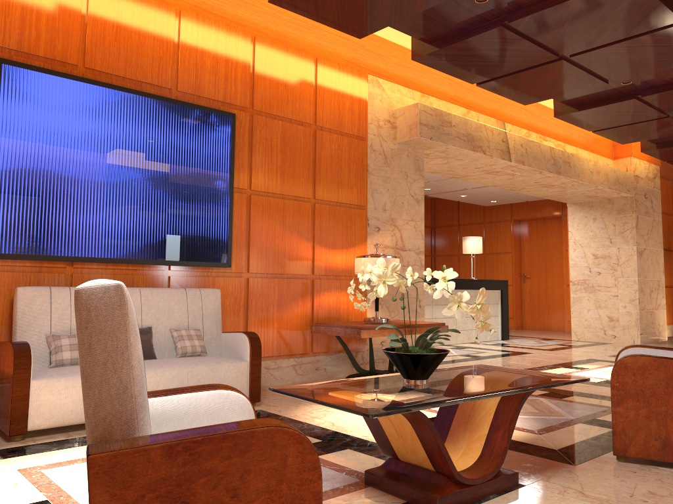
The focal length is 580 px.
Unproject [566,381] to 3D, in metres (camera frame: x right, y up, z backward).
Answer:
(1.17, -0.78, -2.95)

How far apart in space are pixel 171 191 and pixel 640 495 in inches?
156

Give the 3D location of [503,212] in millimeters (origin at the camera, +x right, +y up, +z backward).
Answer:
(4163, 394, -14495)

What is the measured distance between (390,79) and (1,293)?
4817mm

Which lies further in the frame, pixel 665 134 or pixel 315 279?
pixel 665 134

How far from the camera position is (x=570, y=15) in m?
4.95

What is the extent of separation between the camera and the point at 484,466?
9.10 feet

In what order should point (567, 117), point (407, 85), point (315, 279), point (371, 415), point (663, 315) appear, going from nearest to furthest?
point (371, 415), point (315, 279), point (407, 85), point (567, 117), point (663, 315)

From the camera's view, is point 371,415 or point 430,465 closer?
point 371,415

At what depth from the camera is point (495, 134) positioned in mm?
7952

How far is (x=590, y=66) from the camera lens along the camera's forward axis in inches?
239

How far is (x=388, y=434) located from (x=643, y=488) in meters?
1.27

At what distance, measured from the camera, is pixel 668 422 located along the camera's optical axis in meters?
3.13

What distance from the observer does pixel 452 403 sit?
239 centimetres

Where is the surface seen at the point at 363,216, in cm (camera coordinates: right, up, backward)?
(30, 14, -660)

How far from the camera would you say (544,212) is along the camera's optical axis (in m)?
13.7

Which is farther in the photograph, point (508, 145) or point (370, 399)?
point (508, 145)

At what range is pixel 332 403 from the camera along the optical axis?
7.62 feet

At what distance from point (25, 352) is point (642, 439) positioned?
3.63 metres

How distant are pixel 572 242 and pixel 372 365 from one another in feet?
25.0

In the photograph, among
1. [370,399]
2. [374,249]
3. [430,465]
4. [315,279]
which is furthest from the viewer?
[374,249]

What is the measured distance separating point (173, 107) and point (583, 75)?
170 inches

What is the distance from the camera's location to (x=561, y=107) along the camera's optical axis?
7.77 metres
